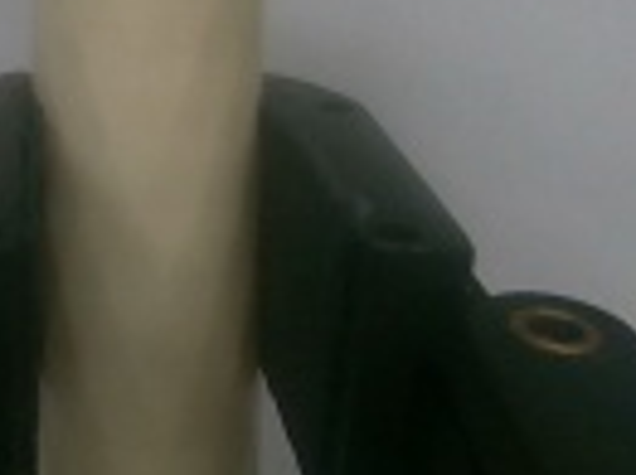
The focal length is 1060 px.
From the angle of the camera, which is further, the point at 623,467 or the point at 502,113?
the point at 502,113

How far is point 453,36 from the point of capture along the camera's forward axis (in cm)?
18.3

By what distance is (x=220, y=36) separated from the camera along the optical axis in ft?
0.30

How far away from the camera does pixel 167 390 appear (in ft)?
0.31

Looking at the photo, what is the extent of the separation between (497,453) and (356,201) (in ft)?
0.07

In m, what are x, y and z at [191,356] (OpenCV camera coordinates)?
(-0.011, 0.010, 0.094)

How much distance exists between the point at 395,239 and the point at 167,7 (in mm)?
28

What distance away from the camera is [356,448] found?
0.09m

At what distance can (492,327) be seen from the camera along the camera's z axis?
0.08 meters

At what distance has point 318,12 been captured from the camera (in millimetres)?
180

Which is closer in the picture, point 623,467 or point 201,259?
point 623,467

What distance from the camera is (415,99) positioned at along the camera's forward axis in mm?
177

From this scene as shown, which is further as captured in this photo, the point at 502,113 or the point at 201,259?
the point at 502,113

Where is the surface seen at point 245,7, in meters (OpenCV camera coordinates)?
(-0.007, -0.021, 0.095)

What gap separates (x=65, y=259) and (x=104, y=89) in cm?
1.6

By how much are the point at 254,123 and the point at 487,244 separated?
79 millimetres

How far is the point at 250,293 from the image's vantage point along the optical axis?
98 millimetres

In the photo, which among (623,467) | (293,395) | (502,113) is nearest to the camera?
(623,467)

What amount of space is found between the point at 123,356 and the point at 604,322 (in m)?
0.04

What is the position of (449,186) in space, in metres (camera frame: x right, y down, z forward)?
(0.019, -0.008, 0.173)

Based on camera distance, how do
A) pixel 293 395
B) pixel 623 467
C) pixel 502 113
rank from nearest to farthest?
pixel 623 467 < pixel 293 395 < pixel 502 113

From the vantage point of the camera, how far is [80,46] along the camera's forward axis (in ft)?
0.30
